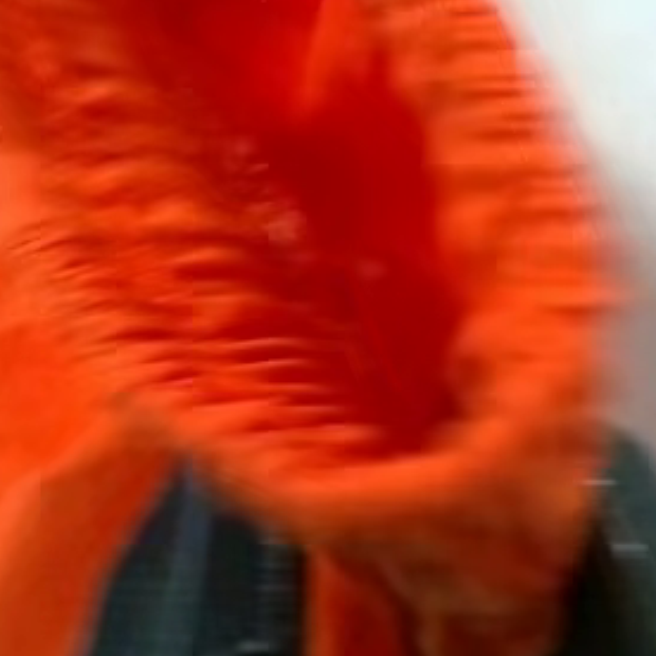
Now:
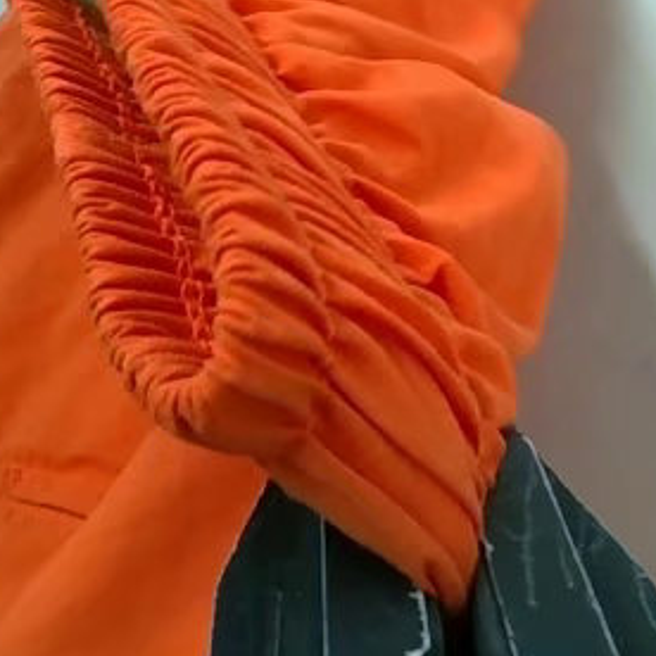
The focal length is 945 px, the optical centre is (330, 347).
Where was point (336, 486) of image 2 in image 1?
moved
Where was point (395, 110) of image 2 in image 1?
moved
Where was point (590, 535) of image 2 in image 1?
on the gripper
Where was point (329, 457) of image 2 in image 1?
moved
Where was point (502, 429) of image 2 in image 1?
on the gripper
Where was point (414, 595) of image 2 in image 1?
on the gripper
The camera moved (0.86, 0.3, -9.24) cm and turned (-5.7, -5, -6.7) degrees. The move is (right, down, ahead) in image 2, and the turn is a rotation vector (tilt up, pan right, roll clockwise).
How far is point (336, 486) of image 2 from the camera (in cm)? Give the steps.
Same point in image 1: it moved, so can't triangulate
Depth: about 6.5 cm
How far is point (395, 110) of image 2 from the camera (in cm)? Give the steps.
Same point in image 1: it moved, so can't triangulate
Depth: about 11.7 cm
